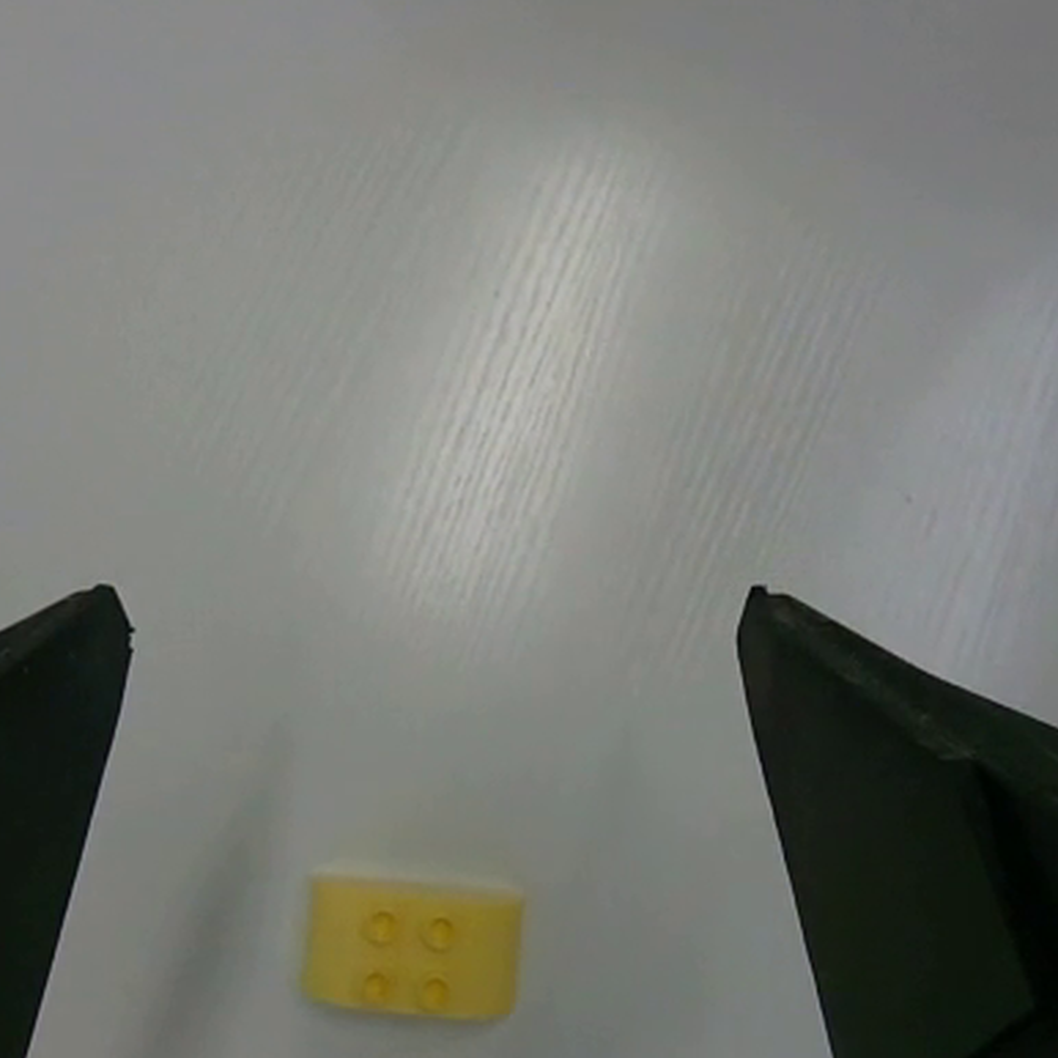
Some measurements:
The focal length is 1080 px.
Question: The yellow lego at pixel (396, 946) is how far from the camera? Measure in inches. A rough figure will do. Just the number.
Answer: 12

